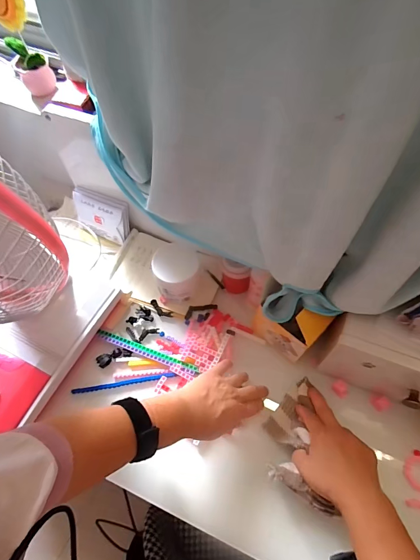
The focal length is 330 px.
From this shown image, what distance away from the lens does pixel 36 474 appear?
23.2 cm

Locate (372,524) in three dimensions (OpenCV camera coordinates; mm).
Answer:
(161, 244, 309)

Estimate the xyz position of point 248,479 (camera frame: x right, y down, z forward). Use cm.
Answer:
(5.4, 28.0, 43.7)

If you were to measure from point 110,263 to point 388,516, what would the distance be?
54.5 centimetres

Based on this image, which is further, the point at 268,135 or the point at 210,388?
the point at 210,388

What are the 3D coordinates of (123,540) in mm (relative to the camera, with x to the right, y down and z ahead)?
(-266, 801, 938)

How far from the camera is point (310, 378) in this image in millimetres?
501

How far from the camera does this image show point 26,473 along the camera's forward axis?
22.8cm

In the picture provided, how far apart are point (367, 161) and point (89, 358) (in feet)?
1.505

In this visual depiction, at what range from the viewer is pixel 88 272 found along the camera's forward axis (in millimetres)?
582

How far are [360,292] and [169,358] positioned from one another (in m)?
0.292

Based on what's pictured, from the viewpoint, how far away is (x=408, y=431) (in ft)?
1.591

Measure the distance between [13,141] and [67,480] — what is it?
77.7 cm

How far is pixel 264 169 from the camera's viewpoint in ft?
1.171

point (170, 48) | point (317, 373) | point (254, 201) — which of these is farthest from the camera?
point (317, 373)

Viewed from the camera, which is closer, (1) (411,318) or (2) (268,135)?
(2) (268,135)

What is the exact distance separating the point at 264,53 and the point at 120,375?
44.5cm

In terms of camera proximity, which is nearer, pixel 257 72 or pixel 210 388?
pixel 257 72

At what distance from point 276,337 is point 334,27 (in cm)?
35.3

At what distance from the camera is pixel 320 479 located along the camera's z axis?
0.358 meters

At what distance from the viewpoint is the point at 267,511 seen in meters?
0.415

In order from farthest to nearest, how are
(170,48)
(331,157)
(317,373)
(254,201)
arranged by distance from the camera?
(317,373) → (254,201) → (331,157) → (170,48)

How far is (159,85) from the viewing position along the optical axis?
1.019 ft
